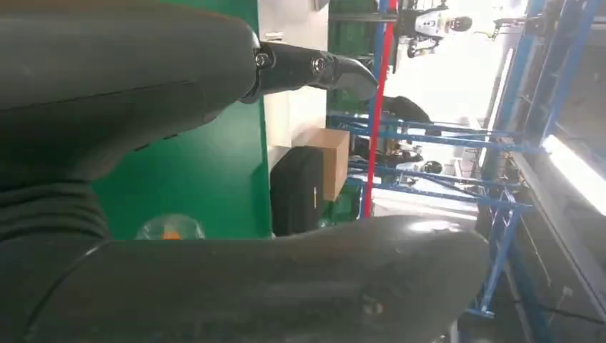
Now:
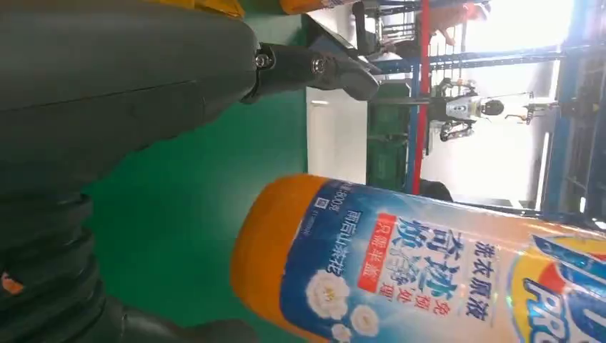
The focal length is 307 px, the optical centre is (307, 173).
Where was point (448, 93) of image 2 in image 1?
[419, 6]
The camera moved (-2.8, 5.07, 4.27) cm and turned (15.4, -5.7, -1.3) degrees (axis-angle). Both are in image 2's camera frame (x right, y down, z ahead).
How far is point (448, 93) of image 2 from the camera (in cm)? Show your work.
In image 1: (419, 6)
Lens distortion: small
Without the rotation = (419, 6) rotated by (-15.4, 5.7, 1.3) degrees = (445, 100)
Shift in y = 100 - 93 = 7 px, too small to triangulate
Depth by eye ≈ 379.7 cm
